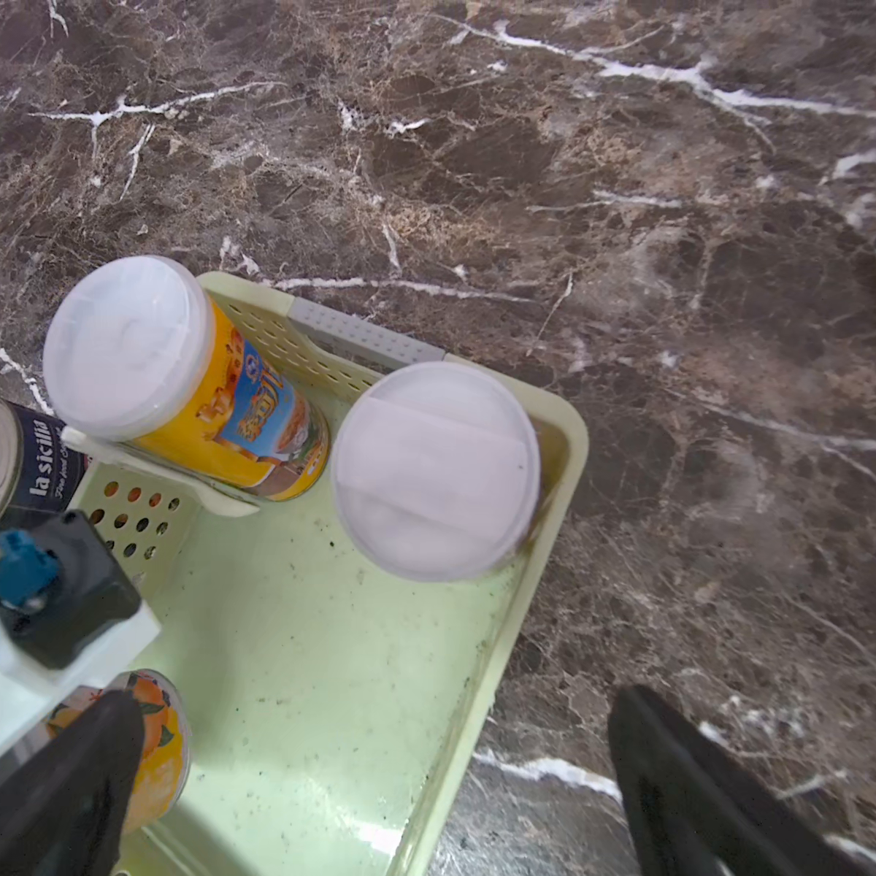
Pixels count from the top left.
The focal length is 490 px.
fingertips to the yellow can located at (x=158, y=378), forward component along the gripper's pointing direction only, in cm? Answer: ~9.5 centimeters
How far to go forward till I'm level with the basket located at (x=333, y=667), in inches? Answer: ~4.9 inches
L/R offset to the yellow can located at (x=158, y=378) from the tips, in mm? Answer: 73 millimeters left
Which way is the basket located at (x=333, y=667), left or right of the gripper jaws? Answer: left
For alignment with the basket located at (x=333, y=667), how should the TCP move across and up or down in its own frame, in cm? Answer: 2.1 centimeters left; 13.5 centimeters down
